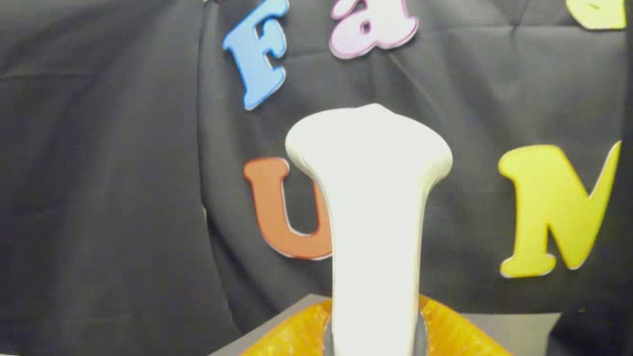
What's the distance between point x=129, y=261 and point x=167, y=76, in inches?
21.5 inches.
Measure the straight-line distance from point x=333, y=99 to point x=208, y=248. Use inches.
22.5 inches.
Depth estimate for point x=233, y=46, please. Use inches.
30.5 inches.
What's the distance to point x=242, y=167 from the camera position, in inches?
32.4 inches.
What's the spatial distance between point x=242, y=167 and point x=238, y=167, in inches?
0.4 inches.
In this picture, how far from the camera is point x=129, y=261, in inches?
25.1 inches.
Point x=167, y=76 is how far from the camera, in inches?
28.9 inches.
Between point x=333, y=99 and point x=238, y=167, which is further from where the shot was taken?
Point x=238, y=167.
